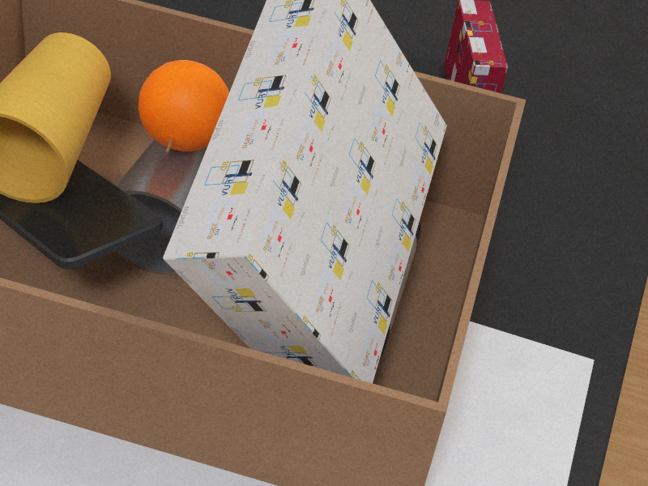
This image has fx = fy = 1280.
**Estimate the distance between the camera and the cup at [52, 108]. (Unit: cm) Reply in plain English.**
Somewhere near 83.0 cm.

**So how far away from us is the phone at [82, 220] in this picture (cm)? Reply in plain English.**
84.1 cm from the camera.

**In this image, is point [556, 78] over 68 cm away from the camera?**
yep

